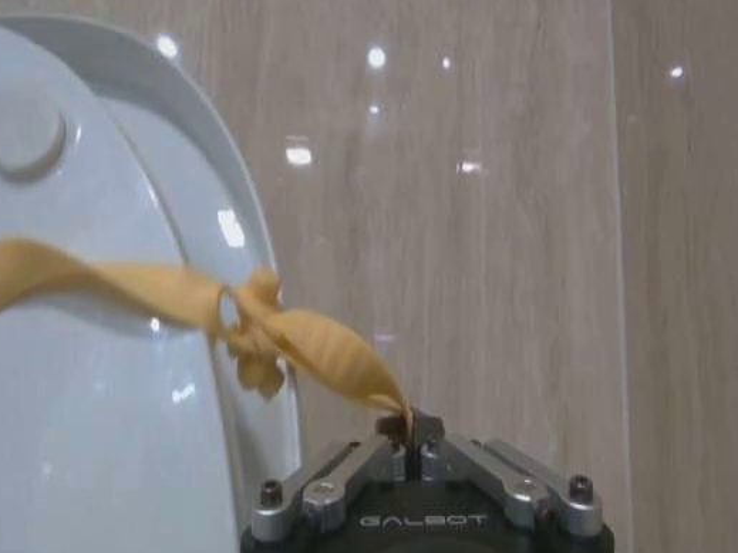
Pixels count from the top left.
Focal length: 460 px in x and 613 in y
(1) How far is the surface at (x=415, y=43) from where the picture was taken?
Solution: It's roughly 535 mm from the lens.
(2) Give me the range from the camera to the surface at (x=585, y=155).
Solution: Depth: 493 mm.
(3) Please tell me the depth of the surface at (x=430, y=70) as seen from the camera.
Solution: Its depth is about 527 mm.
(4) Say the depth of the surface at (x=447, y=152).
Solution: About 506 mm.
